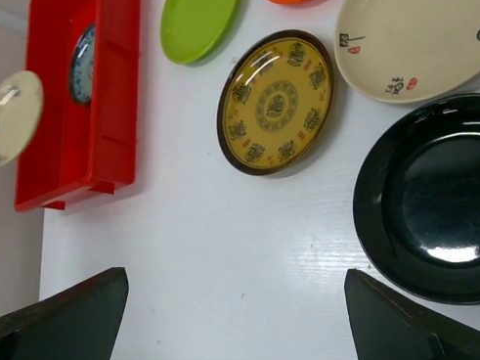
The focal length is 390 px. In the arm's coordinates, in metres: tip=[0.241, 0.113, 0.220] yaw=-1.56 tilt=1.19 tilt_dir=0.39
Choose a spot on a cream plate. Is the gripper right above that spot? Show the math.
Cream plate: pixel (407, 49)
Spot straight below the gripper: (414, 285)
Error right in the image ≈ 0.005 m
Error up in the image ≈ 0.195 m
Image right, in the arm's axes = (cos(yaw), sin(yaw)) = (cos(-1.56), sin(-1.56)) = (0.011, -1.000)
Image up, in the arm's axes = (-sin(yaw), cos(yaw)) = (1.000, 0.011)
Move = error right · image right + error up · image up = 0.005 · (0.011, -1.000) + 0.195 · (1.000, 0.011) = (0.195, -0.003) m
New position = tip + move = (0.241, 0.113) + (0.195, -0.003) = (0.436, 0.110) m
Distance to move = √(0.195² + (-0.003)²) = 0.195 m
Lined up (within 0.02 m)? 0.195 ≥ 0.02, so no
